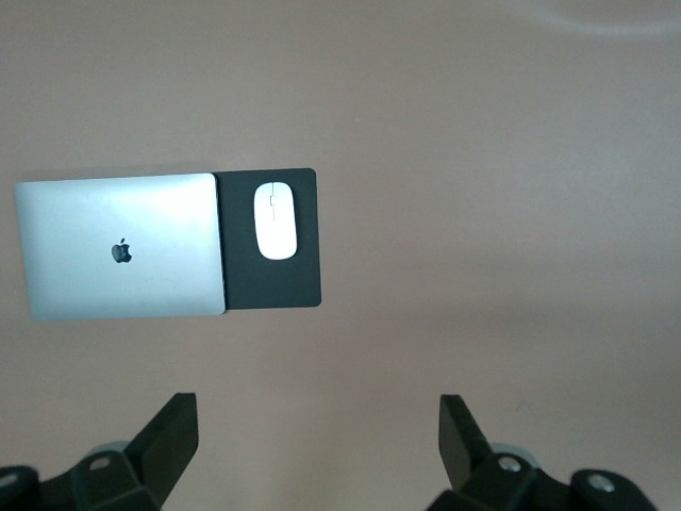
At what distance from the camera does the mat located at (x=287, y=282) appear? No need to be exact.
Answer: Roughly 25in from the viewpoint.
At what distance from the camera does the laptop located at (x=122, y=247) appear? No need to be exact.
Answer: Roughly 24in from the viewpoint.
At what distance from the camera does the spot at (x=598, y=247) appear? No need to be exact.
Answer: Roughly 24in from the viewpoint.
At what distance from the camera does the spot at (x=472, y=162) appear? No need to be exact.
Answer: Roughly 24in from the viewpoint.
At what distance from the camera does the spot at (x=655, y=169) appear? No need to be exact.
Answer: Roughly 24in from the viewpoint.
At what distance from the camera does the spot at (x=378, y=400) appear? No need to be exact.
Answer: Roughly 25in from the viewpoint.
